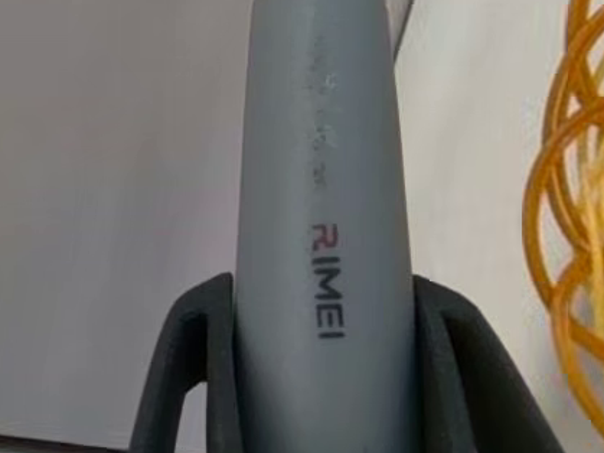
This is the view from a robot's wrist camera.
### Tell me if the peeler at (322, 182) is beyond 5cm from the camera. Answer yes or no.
Yes

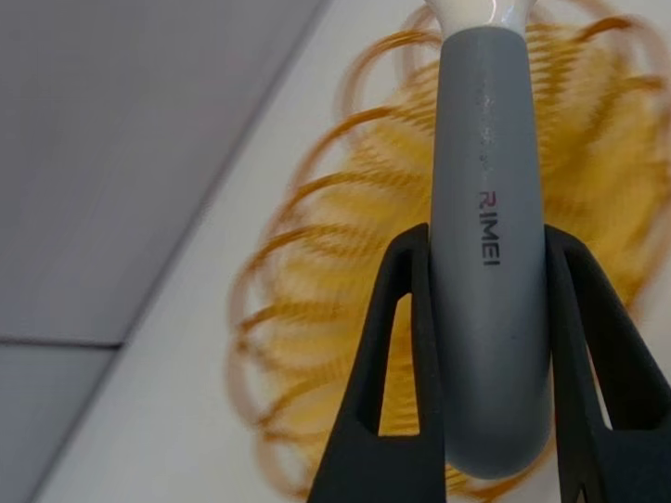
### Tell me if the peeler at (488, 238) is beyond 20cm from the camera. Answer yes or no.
No

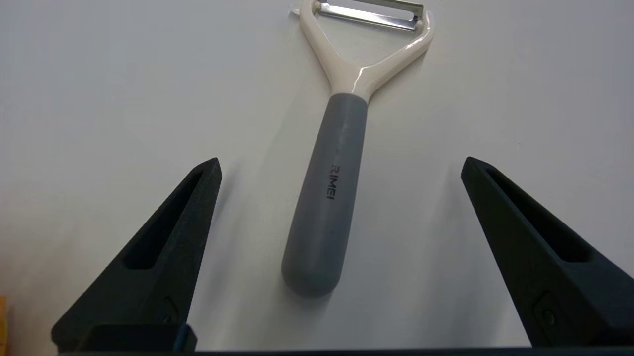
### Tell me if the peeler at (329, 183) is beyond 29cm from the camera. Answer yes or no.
No

